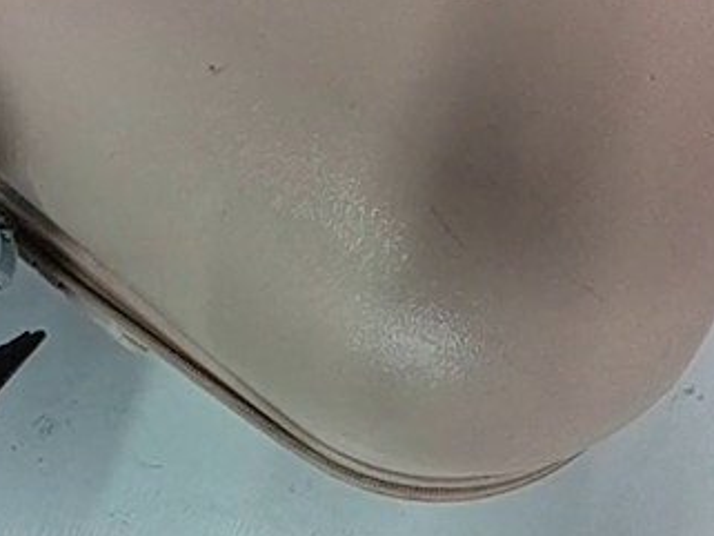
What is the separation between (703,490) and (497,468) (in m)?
0.236

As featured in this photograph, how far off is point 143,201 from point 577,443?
0.404 feet

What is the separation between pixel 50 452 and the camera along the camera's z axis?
361 mm

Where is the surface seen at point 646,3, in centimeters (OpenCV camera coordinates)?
(7.3, -6.6, 17.5)

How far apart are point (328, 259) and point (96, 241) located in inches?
2.67

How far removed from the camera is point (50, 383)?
0.370m

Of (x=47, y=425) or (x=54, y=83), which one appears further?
(x=47, y=425)

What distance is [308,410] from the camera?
18.9 centimetres

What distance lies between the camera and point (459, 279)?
0.168 metres

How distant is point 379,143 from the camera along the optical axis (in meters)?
0.167

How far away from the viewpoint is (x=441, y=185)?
167mm

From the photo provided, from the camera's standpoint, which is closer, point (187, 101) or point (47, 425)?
point (187, 101)

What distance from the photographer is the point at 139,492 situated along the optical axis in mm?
357

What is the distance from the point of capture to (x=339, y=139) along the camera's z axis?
167 millimetres

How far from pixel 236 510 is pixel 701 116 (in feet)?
0.917

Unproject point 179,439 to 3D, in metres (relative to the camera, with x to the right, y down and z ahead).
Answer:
(-0.088, 0.085, 0.365)

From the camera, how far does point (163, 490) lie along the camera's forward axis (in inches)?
14.07

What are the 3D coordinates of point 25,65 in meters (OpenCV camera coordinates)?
(-0.084, -0.054, 0.180)

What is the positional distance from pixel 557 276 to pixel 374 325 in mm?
43

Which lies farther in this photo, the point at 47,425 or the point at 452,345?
the point at 47,425

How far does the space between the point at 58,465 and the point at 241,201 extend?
0.253 meters
